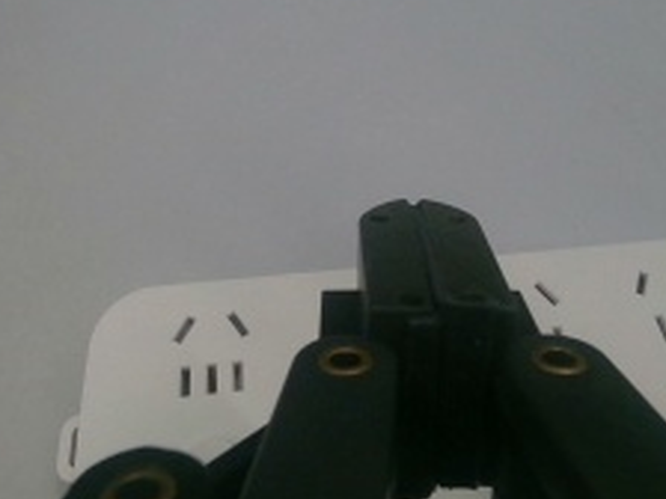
**Give me the depth of the point at x=593, y=99. Round it.**
about 27 centimeters

**How far back from the lens is the power strip near x=206, y=340? Round it.**
about 17 centimeters

**Does the point at x=298, y=262 lie beyond 50 centimeters of the camera? Answer yes or no.**
no

**What depth does the camera see the point at x=646, y=307 at? Round it.**
about 18 centimeters

**Give me the range from the camera to the point at x=498, y=464. Round it.**
about 7 centimeters

